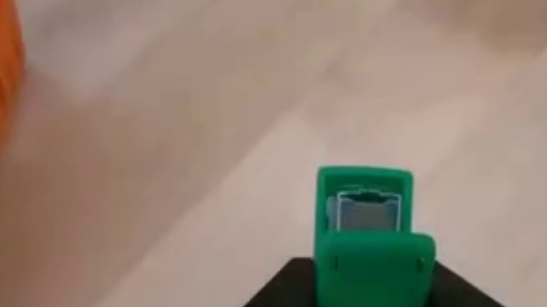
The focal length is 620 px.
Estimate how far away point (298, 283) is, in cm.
9.2
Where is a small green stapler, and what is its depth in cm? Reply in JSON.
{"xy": [366, 286], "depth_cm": 9.1}
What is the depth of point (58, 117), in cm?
18.4
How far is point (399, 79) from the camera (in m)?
0.19
